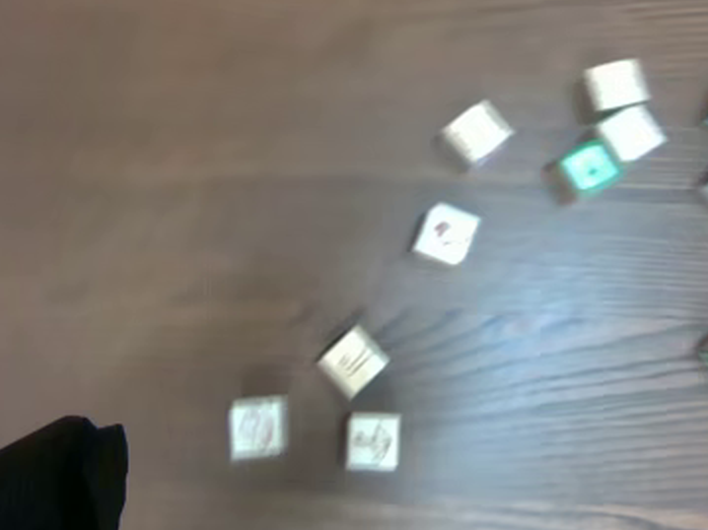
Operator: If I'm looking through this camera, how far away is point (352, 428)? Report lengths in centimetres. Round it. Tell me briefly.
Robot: Looks like 39 centimetres.
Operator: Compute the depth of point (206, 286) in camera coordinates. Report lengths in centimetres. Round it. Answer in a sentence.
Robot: That's 44 centimetres.
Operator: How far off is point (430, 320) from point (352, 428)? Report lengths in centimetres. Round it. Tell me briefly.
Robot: Roughly 9 centimetres.
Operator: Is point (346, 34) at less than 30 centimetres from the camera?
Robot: no
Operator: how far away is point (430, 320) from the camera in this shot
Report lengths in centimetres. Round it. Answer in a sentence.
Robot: I'd say 43 centimetres.
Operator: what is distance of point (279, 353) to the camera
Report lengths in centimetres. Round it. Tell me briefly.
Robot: Looks like 43 centimetres.
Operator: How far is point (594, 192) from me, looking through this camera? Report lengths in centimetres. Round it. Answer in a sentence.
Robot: It's roughly 43 centimetres from the lens.
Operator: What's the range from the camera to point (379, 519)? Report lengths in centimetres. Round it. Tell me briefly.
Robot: Looks like 41 centimetres.
